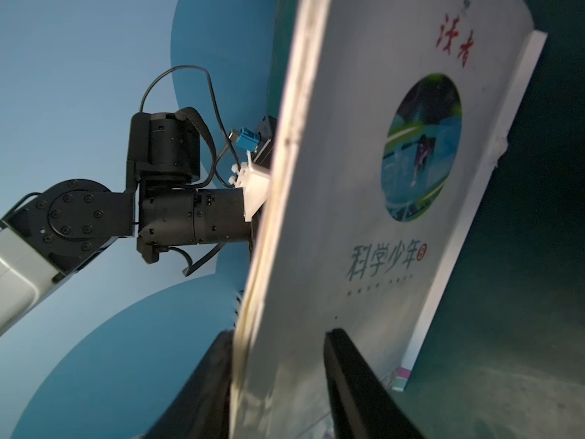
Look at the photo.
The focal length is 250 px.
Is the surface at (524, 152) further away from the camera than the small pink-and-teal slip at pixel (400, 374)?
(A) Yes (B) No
B
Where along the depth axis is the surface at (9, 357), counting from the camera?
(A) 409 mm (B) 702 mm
A
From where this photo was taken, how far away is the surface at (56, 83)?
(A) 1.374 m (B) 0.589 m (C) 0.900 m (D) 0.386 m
D
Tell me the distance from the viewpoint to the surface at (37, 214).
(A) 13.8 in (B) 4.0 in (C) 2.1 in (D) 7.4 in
D
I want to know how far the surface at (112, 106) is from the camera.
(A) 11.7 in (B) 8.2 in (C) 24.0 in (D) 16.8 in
D
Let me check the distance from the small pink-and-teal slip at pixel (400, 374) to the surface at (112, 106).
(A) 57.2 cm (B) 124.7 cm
A
